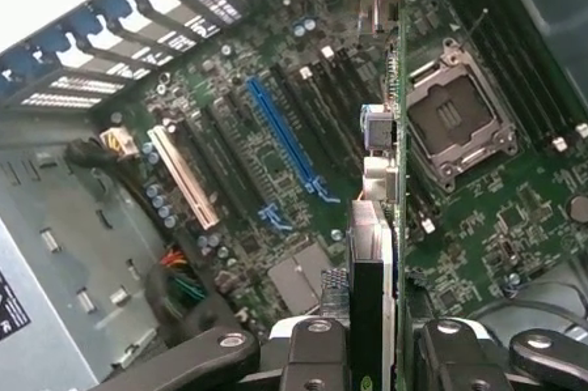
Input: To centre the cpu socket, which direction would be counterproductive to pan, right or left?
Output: Left.
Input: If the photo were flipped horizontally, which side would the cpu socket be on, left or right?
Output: Left.
